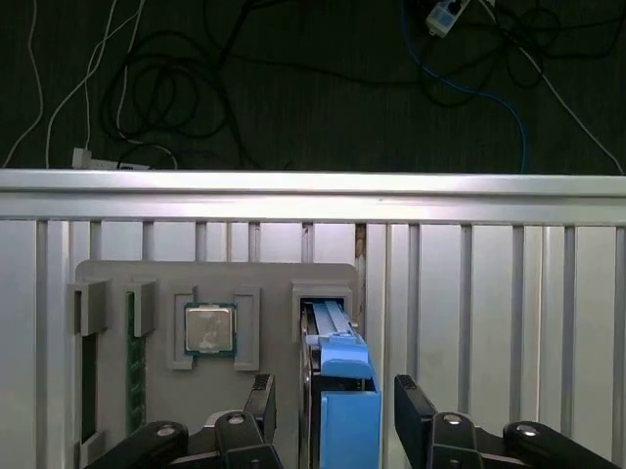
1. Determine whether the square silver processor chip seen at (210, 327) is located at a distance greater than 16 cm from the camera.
yes
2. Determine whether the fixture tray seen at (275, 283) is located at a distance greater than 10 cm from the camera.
yes
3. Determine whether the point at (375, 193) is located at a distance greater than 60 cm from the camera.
no
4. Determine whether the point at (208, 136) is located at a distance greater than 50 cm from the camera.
yes
